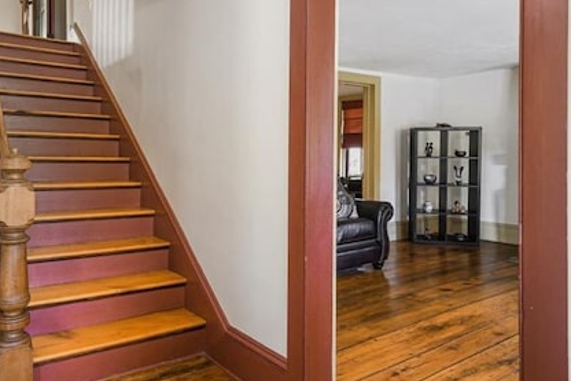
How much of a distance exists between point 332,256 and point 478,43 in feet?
11.1

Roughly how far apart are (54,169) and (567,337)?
296 centimetres

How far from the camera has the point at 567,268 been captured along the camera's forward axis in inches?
46.7

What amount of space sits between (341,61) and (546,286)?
4.29 m

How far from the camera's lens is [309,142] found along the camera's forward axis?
1817 millimetres

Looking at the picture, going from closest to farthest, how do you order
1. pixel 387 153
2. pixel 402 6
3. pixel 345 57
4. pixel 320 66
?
pixel 320 66 < pixel 402 6 < pixel 345 57 < pixel 387 153

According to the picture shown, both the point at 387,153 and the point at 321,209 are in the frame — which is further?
the point at 387,153

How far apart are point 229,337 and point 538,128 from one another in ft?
5.39

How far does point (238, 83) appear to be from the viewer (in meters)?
2.18

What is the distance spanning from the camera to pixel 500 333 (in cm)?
304

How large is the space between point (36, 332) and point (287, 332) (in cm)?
123

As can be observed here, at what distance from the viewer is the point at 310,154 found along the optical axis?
71.7 inches

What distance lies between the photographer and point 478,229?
5.88 m

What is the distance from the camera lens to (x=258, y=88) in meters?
2.05

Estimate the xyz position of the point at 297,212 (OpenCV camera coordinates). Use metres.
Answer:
(0.04, 0.08, 1.87)

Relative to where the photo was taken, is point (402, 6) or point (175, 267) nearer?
point (175, 267)

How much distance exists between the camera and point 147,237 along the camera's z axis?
2930 mm

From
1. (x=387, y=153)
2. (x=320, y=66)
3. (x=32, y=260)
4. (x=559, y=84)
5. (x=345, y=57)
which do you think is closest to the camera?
(x=559, y=84)

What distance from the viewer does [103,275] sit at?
2.58m

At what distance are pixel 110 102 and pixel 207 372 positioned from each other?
2.37 m

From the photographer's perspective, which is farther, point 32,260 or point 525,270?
point 32,260

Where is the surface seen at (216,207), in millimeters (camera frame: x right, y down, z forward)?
(-360, 82, 2391)

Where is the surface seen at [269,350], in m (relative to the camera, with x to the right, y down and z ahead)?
(-0.08, 0.68, 2.08)
